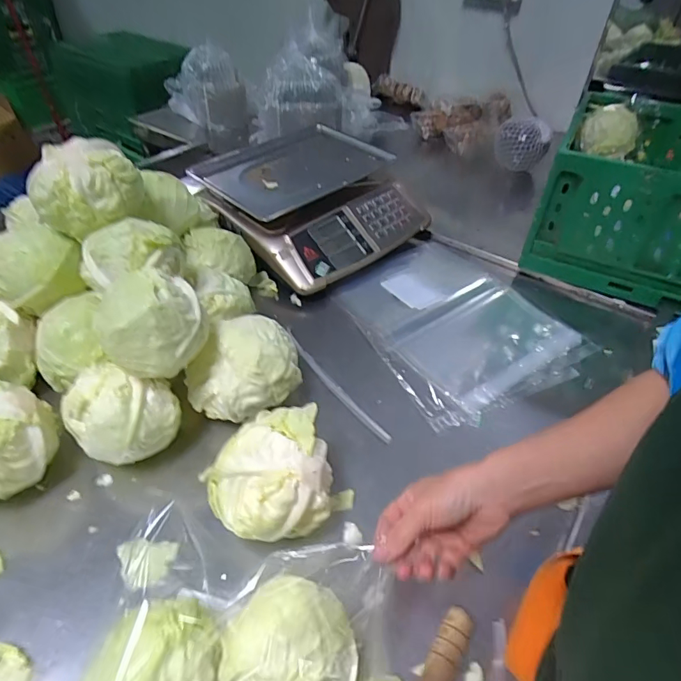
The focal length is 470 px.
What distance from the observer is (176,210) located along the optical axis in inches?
28.33

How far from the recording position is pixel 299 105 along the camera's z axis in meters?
1.168

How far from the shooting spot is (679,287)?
2.480ft

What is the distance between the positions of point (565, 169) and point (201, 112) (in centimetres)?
104.6

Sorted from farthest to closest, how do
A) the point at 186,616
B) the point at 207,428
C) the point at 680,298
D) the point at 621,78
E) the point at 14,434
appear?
the point at 621,78 > the point at 680,298 > the point at 207,428 > the point at 14,434 > the point at 186,616

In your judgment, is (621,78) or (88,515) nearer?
(88,515)

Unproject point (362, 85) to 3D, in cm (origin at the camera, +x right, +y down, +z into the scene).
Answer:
(7.0, -81.0, 148.5)

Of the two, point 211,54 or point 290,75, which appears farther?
point 211,54

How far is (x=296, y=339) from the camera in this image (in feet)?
2.338

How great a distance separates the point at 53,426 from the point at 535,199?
134.3 centimetres

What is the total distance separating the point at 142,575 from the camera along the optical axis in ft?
1.518

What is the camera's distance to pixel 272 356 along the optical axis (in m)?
0.562

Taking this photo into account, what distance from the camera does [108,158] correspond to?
58.3cm

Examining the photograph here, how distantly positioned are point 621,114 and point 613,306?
17.88 inches

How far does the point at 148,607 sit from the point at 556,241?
79.1 centimetres

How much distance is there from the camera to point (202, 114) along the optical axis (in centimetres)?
134.4

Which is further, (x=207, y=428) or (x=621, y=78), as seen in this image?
(x=621, y=78)

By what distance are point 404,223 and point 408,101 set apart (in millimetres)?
941

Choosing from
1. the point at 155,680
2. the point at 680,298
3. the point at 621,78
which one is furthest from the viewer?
the point at 621,78

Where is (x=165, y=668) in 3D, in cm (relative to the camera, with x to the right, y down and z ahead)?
(-11.8, 22.1, 31.6)

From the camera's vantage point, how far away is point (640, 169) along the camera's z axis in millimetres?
693

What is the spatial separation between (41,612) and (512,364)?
640 mm

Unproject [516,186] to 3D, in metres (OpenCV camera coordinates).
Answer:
(0.503, -0.441, 1.339)
